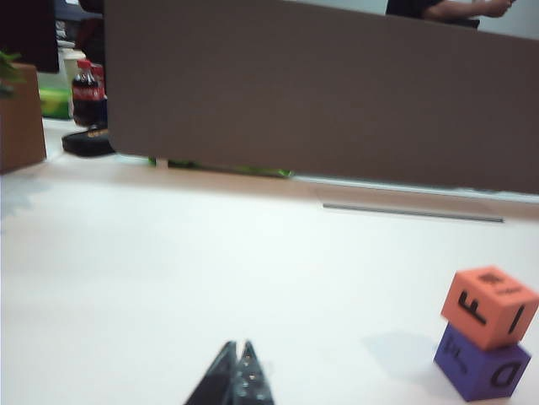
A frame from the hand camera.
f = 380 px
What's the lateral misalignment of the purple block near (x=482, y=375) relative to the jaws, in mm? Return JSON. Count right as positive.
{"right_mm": 185}

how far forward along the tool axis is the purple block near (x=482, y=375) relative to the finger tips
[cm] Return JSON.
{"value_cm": 15.5}

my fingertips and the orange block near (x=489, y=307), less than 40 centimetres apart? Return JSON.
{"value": true}

